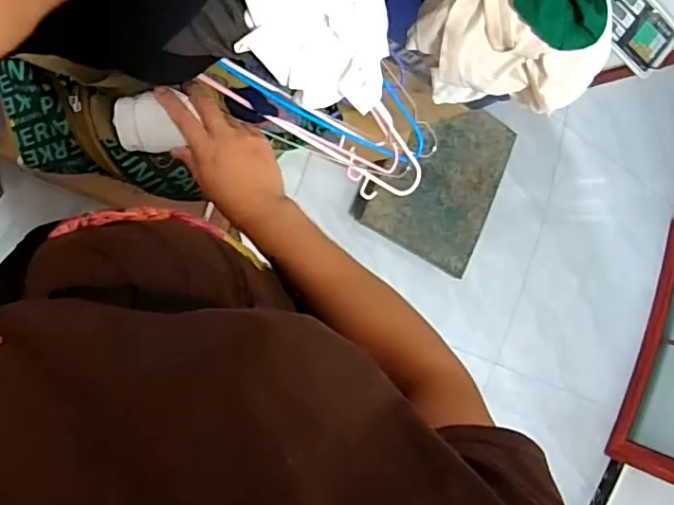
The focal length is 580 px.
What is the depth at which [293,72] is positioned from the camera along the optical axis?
0.584 meters

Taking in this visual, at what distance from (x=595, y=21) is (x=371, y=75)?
28.9 cm

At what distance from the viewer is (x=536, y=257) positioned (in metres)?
1.766

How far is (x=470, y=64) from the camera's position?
64.9 centimetres

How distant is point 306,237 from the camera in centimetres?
53.2

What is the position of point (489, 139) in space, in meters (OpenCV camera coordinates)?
(0.439, -0.304, 1.579)

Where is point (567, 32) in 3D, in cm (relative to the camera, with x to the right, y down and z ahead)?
(27.5, -23.5, 59.2)

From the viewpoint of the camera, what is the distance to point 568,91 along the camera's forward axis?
2.145 feet

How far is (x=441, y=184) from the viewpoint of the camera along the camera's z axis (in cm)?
152.8

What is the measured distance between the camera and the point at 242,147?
0.545 meters

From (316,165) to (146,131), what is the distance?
973 millimetres

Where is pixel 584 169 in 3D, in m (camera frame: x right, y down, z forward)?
(0.872, -0.262, 1.876)

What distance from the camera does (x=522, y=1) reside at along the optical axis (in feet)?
1.842

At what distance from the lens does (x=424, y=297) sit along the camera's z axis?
160.1 cm
